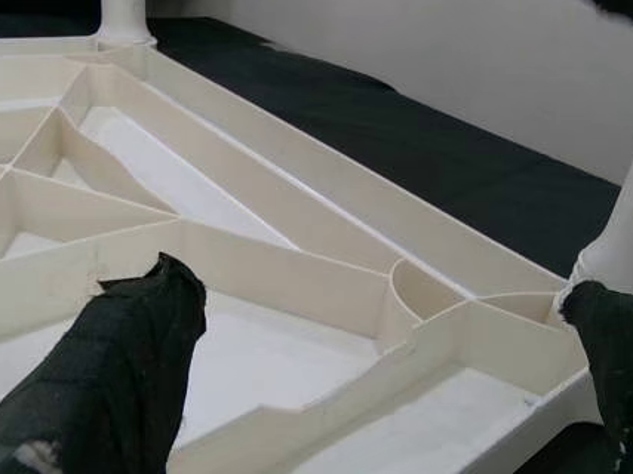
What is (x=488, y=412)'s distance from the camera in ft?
0.667

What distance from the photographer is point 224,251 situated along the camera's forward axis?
0.243 m

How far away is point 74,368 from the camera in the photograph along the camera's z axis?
0.069 metres

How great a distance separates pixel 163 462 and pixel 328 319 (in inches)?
6.18

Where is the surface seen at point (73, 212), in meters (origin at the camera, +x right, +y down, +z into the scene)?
(-0.103, -0.011, 0.258)

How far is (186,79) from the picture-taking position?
41.2cm

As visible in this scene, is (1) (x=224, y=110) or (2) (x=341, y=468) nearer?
(2) (x=341, y=468)

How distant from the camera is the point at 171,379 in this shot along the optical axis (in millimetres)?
88

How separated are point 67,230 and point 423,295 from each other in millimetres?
154

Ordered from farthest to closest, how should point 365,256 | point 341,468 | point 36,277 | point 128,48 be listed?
1. point 128,48
2. point 365,256
3. point 36,277
4. point 341,468

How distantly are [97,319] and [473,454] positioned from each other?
0.393ft

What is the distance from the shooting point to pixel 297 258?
23.7 cm

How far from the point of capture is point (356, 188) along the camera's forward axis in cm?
29.8

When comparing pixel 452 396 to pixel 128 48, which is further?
pixel 128 48

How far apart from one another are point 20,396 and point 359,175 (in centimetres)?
24.2

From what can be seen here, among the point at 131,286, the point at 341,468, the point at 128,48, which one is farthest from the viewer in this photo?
the point at 128,48

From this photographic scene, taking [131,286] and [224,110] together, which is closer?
[131,286]

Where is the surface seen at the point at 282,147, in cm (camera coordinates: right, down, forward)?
(-1.9, -5.1, 33.8)

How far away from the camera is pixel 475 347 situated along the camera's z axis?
0.725 ft

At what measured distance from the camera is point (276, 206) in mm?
307

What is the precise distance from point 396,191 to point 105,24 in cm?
29.0

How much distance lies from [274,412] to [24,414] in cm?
11.4

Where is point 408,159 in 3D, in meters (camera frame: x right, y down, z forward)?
(0.067, -0.057, 0.434)
